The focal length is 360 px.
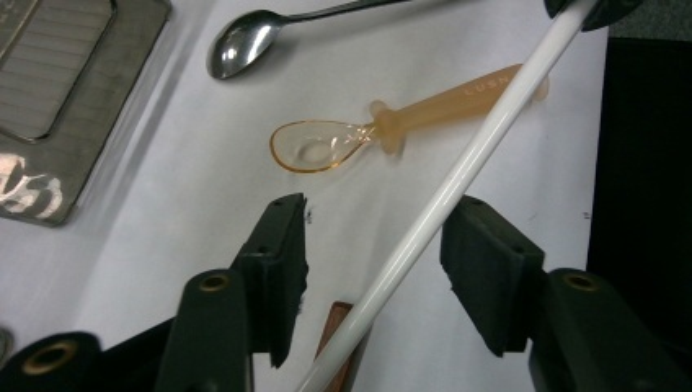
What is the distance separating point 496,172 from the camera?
0.533ft

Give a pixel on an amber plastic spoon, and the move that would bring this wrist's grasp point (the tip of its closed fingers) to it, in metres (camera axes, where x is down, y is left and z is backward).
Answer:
(384, 129), offset (-0.038, -0.008, -0.050)

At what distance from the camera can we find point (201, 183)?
0.181 metres

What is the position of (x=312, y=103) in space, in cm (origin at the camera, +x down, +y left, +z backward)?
(-4.9, 1.7, -18.7)

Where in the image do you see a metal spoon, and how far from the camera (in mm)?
[245, 38], 195 mm

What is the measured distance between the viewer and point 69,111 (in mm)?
169

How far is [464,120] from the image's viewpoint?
0.172 meters

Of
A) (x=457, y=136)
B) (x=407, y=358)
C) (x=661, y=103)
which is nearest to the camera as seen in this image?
(x=407, y=358)

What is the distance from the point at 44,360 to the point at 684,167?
27.5 centimetres

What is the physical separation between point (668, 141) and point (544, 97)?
0.095 meters

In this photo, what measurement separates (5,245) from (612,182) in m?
0.329

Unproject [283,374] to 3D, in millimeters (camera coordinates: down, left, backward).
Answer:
(75, 26, -148)

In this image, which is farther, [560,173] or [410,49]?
[410,49]

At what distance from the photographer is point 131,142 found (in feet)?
0.636

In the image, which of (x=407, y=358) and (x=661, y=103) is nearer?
(x=407, y=358)

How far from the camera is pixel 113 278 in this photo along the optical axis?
0.171 metres

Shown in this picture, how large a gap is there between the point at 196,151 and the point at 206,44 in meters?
0.069

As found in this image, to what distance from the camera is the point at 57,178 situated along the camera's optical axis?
17.2cm

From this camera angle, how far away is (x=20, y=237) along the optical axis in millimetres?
185
